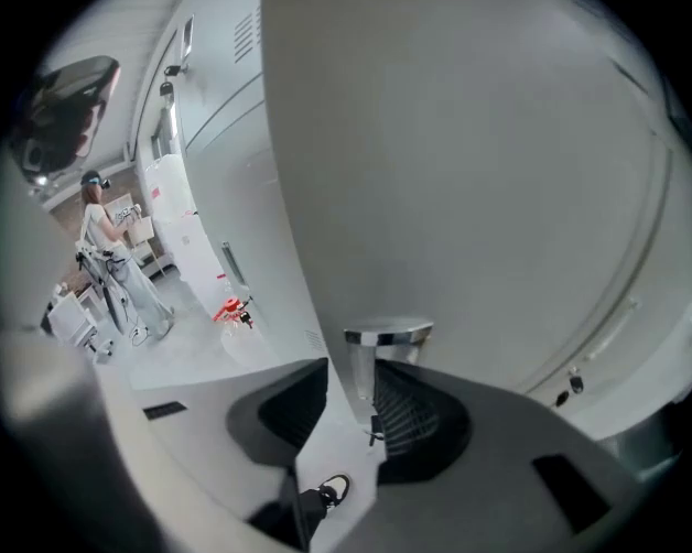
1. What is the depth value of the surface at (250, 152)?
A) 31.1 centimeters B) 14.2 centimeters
B
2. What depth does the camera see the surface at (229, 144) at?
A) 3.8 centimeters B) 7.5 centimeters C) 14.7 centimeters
C
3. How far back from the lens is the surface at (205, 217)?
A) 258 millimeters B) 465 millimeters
A
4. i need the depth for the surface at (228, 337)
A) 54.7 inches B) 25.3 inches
B
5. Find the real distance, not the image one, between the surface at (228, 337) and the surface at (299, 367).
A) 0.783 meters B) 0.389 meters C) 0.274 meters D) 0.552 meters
A
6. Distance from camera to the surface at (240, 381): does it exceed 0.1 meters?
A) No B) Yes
A
